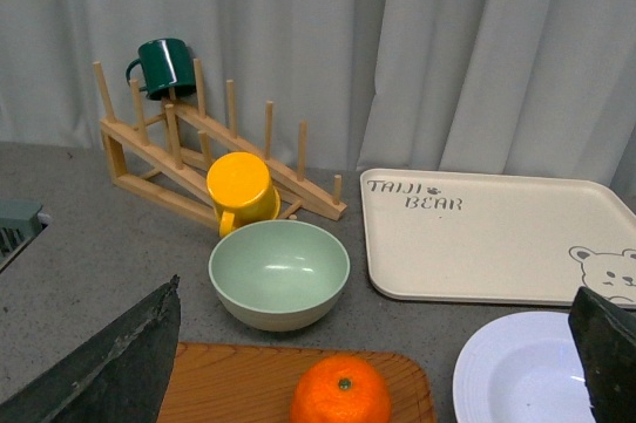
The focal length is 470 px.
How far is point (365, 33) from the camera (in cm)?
64.0
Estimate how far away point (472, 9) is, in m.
0.614
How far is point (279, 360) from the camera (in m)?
0.418
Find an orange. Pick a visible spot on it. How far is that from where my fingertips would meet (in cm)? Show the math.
Where the fingertips would meet: pixel (375, 301), depth ≈ 10.2 cm
Orange: pixel (340, 413), depth ≈ 30.7 cm
Forward = object depth − fingertip depth = 30.7 − 10.2 = 20.5 cm
Right of the fingertips ≈ -0.2 cm
Down from the fingertips ≈ 11.1 cm
Distance = √(forward² + right² + down²) = √(20.5² + (-0.2)² + 11.1²) = 23.3 cm
